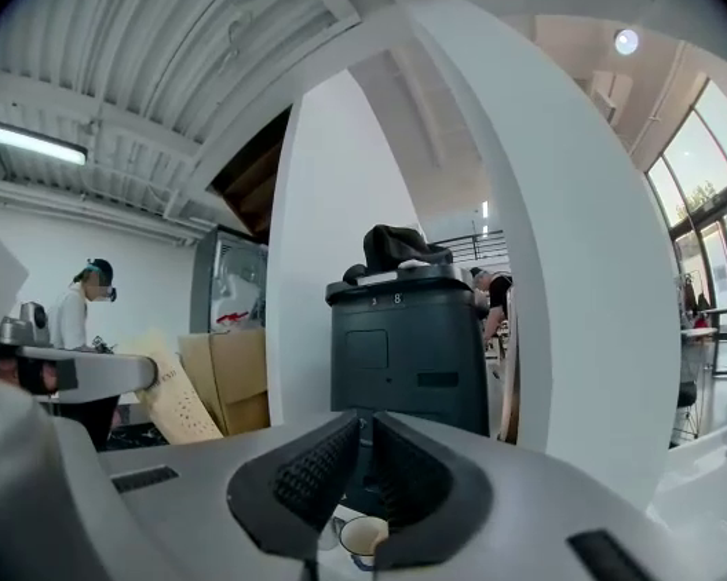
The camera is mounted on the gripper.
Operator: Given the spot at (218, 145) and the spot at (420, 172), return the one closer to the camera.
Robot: The spot at (218, 145).
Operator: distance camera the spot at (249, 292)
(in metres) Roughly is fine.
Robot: 1.5 meters.
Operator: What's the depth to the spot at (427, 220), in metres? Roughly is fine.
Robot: 6.1 meters.
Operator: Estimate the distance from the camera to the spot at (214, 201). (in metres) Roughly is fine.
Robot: 1.9 meters.
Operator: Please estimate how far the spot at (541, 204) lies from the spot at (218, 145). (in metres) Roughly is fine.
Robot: 2.0 meters.
